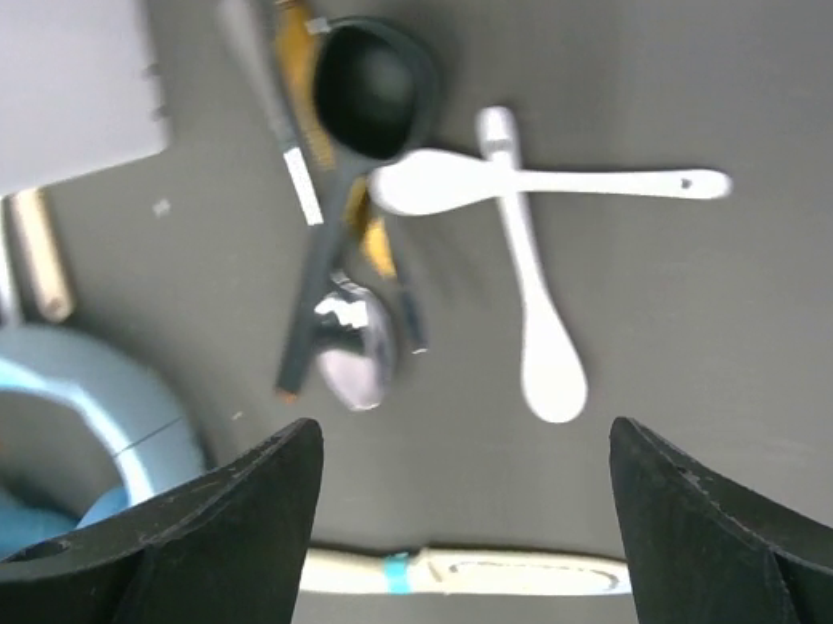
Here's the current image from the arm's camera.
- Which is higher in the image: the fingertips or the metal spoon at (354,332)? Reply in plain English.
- The metal spoon at (354,332) is higher in the image.
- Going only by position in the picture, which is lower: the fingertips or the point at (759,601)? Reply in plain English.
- The point at (759,601) is lower in the picture.
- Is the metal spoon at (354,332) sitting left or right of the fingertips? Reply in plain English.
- From what I can see, left.
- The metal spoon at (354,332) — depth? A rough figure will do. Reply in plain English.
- Looks like 27 cm.
